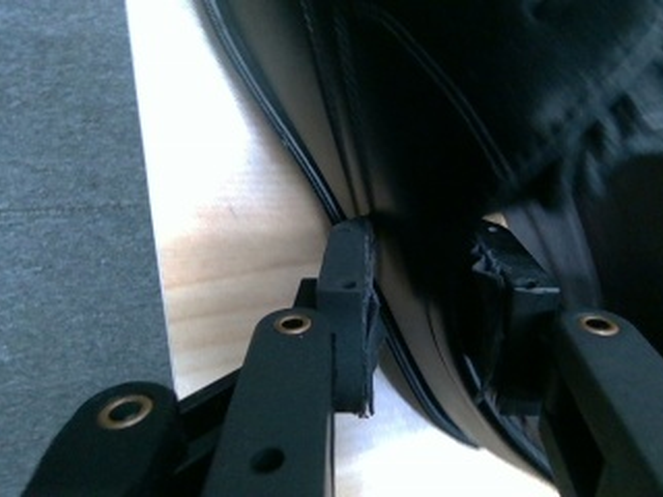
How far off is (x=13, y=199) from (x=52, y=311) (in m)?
0.188

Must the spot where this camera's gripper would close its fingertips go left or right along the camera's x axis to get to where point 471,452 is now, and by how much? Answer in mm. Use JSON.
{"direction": "right", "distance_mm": 43}

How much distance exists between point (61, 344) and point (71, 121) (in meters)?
0.368

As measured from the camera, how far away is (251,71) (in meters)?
0.148

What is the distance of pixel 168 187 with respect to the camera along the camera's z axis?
15.5 centimetres

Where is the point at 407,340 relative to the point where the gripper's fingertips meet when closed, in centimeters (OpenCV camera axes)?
(0.6, 2.9, 3.8)

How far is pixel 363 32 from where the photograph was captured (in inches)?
4.21

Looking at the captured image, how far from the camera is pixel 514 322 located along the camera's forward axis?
78 millimetres

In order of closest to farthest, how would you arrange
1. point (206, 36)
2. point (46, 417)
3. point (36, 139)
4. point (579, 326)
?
1. point (579, 326)
2. point (206, 36)
3. point (36, 139)
4. point (46, 417)

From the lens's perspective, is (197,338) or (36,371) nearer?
(197,338)

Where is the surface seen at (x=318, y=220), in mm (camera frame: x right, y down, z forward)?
(-4, -10, 167)

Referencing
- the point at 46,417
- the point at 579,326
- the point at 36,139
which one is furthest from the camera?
the point at 46,417

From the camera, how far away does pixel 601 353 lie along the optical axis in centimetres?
6.4

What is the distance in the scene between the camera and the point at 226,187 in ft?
0.522

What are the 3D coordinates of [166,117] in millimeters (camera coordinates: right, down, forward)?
(-53, -43, 152)

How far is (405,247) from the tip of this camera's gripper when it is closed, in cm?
0.8

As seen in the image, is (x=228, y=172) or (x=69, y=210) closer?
(x=228, y=172)

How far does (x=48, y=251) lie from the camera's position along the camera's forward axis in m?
0.767

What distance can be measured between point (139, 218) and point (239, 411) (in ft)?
2.614

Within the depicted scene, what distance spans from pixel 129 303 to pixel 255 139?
2.388 feet

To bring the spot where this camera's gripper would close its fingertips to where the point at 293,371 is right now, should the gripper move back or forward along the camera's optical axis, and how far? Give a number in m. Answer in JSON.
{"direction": "back", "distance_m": 0.046}

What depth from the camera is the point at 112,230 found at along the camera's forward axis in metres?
0.783

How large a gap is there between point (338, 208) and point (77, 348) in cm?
78.7

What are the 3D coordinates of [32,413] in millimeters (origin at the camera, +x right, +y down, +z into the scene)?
(-497, 276, 793)

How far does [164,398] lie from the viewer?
0.204ft

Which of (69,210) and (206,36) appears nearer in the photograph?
(206,36)

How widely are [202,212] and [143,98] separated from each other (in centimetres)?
4.0
